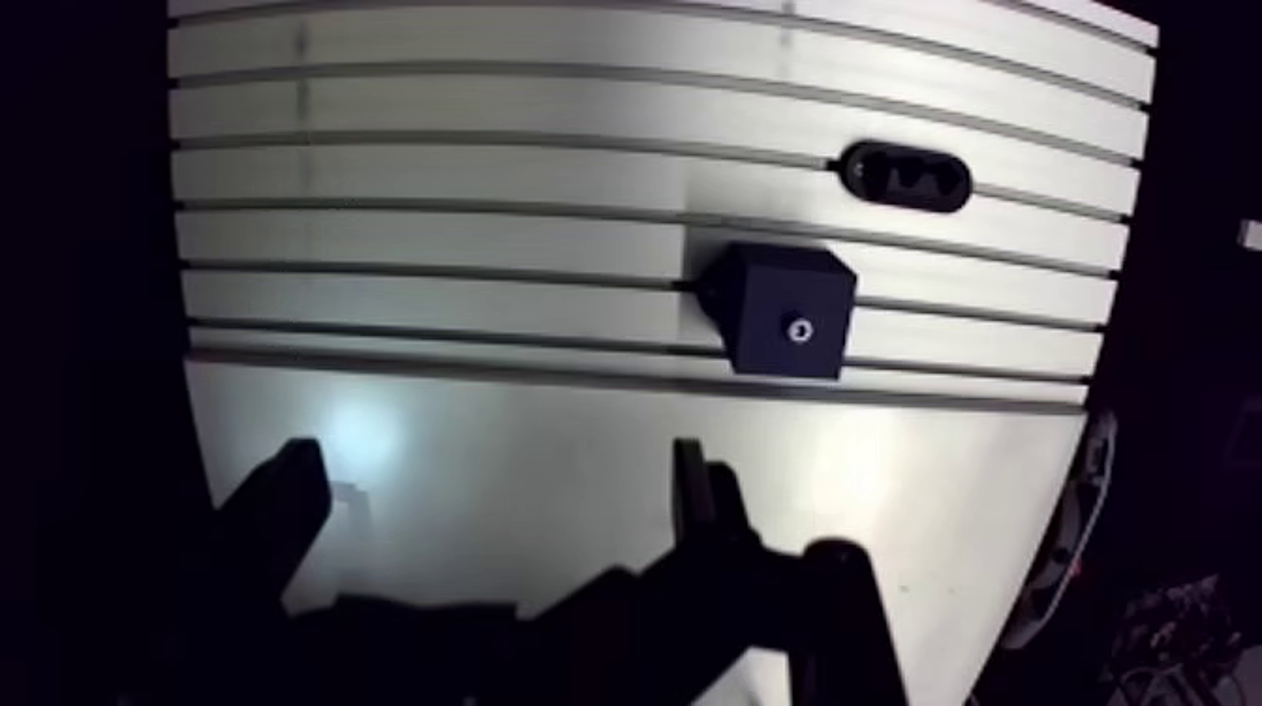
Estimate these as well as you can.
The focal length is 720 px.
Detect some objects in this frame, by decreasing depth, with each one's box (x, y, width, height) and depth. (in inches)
- black oval plastic part: [828, 141, 145, 71], 18.7 in
- black box: [697, 242, 159, 137], 17.9 in

